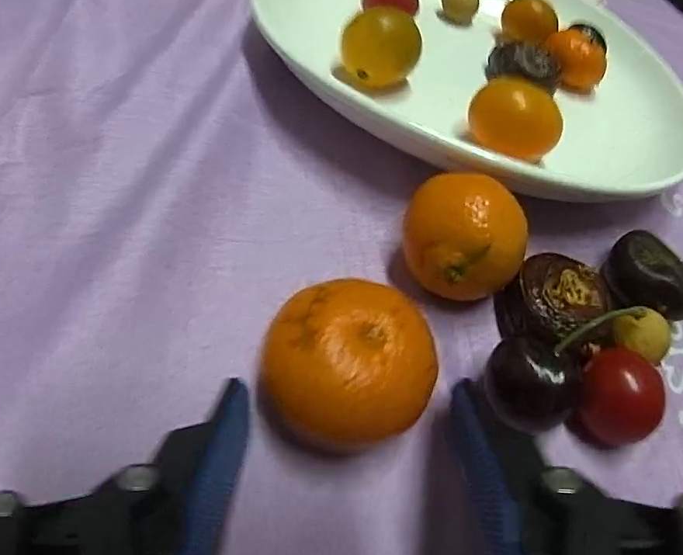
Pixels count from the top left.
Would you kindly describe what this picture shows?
A gripper reaches toward an orange citrus fruit on a light purple cloth, with other small fruits beside it and more on a white plate.
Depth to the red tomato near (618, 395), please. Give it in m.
0.120 meters
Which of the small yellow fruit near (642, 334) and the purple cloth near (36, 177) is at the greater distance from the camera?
The purple cloth
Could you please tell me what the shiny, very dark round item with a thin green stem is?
It looks like a dark cherry.
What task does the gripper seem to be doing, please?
Picking up a small orange fruit
